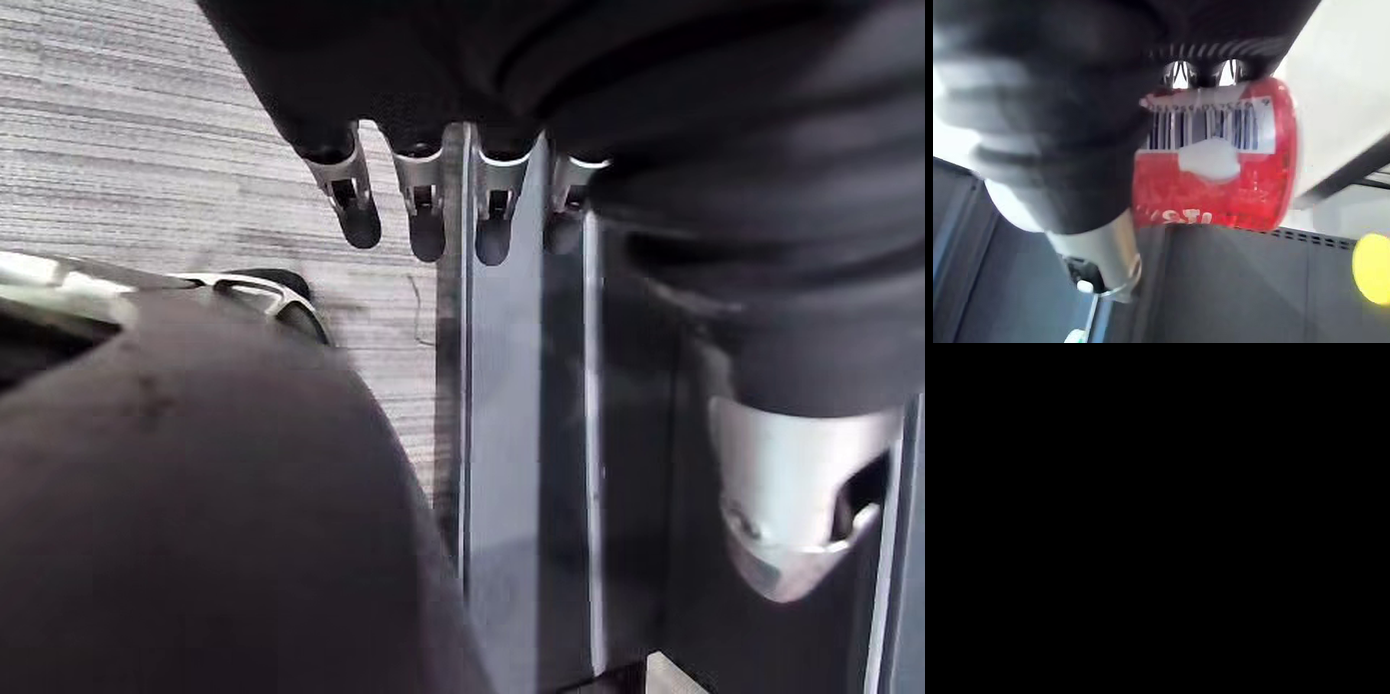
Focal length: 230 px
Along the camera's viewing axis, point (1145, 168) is 87 mm out.
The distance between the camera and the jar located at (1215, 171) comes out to 84 mm.
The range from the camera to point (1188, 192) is 86 mm.
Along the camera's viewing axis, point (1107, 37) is 43 mm out.
